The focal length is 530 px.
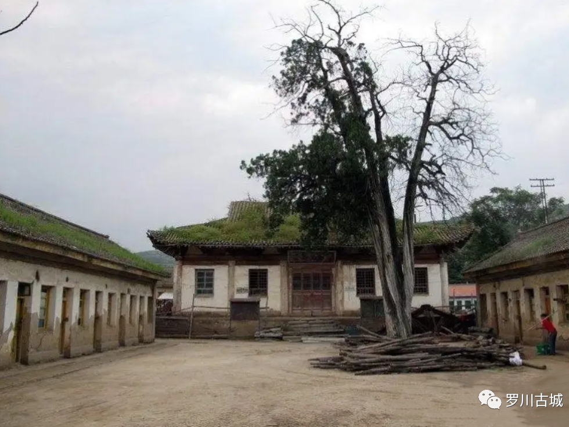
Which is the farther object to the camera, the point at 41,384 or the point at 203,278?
the point at 203,278

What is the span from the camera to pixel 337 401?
8.36 meters

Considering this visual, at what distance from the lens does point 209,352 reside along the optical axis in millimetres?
17605

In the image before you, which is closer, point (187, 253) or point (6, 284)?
point (6, 284)

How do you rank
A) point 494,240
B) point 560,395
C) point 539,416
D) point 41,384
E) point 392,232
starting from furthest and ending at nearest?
1. point 494,240
2. point 392,232
3. point 41,384
4. point 560,395
5. point 539,416

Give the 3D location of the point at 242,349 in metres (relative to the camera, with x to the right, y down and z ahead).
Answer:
(-1.50, 4.84, 18.90)

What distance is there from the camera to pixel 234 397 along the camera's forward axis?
8.71 metres

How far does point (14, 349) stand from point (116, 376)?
3.03 m

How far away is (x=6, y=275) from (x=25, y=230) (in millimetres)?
1128

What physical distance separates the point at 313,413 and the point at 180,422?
73.3 inches

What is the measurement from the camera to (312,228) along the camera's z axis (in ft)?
66.1

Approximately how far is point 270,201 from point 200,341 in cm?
818

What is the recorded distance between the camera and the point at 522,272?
18541 millimetres

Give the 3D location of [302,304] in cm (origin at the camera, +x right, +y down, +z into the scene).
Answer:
(93, 458, 2676)

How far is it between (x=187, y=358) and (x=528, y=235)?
50.5 ft

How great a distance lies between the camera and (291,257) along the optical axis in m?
26.9

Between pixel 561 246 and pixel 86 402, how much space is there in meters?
13.6

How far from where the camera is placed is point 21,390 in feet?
30.9

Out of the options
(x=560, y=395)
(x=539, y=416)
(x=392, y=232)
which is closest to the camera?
(x=539, y=416)

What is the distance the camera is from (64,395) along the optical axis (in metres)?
8.91

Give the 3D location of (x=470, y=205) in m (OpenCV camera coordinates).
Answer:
(6.39, -0.28, 18.16)

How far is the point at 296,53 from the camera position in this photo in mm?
18529

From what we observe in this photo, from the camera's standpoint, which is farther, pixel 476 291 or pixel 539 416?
pixel 476 291
